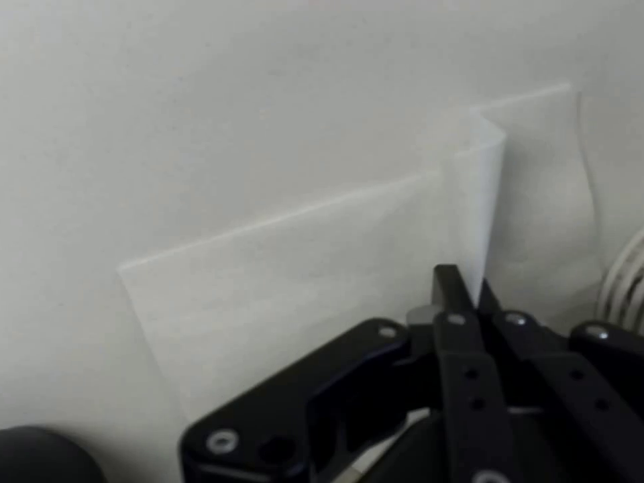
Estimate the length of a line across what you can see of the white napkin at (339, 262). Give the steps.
Real size ~ 17.0 cm
Edge pixels: (139, 320), (589, 191)
Size in pixels = sqrt((589 - 139)**2 + (320 - 191)**2) = 468 px
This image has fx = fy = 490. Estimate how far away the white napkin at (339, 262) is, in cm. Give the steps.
Depth = focal length * real size / size in pixels = 490 * 17.0 / 468 = 17.8 cm
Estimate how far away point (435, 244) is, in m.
0.176
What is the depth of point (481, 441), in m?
0.077
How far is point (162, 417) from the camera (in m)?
0.199
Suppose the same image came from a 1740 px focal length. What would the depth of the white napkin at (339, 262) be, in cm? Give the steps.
Depth = focal length * real size / size in pixels = 1740 * 17.0 / 468 = 63.2 cm
